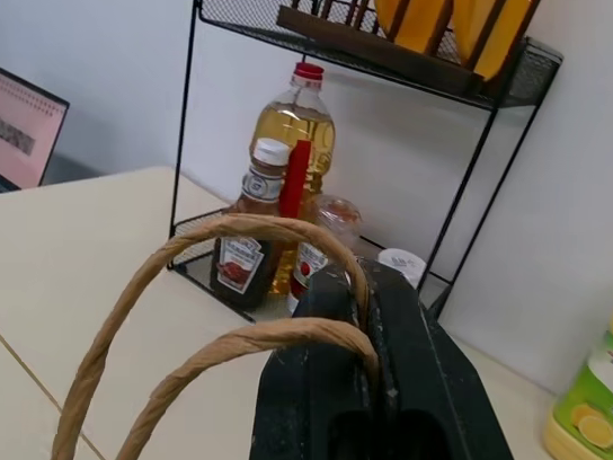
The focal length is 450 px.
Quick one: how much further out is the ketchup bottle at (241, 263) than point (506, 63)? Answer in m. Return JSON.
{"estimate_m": 0.136}

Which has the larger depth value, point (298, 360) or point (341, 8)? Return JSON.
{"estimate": "point (341, 8)"}

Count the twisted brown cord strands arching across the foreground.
Two strands

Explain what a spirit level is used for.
A spirit level is used to check whether a surface is perfectly horizontal or vertical.

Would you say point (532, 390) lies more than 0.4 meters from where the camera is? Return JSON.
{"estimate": true}

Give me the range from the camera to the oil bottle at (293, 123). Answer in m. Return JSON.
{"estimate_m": 0.464}

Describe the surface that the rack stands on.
It stands on a smooth, cream-coloured tabletop against a pale wall.

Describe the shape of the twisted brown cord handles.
They curve upward in rounded arches and bend down into the dark gripper.

